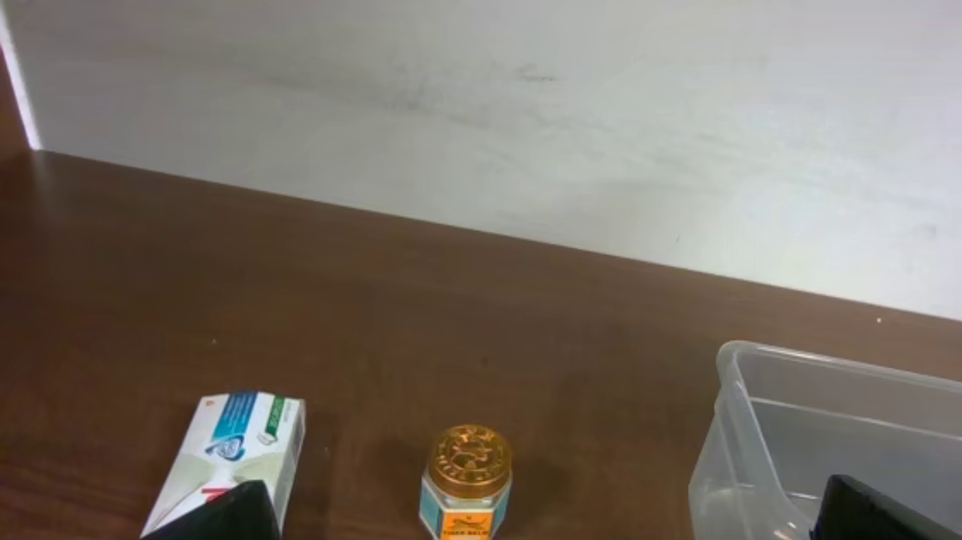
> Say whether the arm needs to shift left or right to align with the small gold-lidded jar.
left
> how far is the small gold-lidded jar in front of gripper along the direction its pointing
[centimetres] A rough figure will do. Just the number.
13
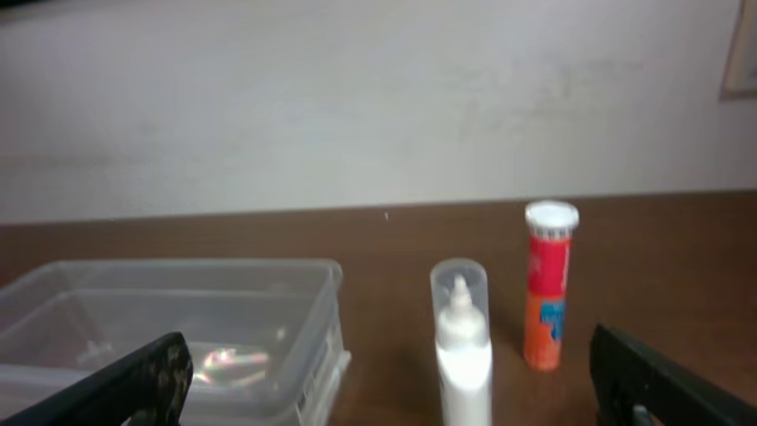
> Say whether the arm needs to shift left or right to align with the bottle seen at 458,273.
right
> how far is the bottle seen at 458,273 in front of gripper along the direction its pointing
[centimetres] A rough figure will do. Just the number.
11
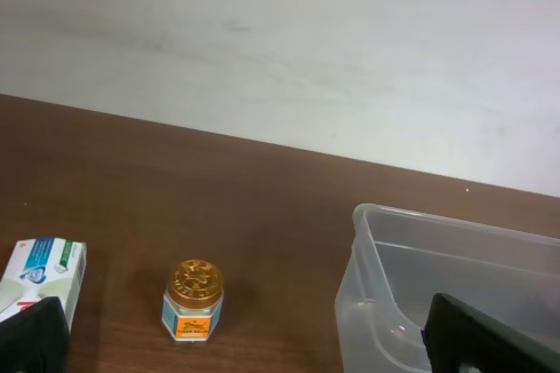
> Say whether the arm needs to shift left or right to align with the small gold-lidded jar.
left
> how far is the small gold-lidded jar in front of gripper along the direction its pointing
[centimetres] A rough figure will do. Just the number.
13
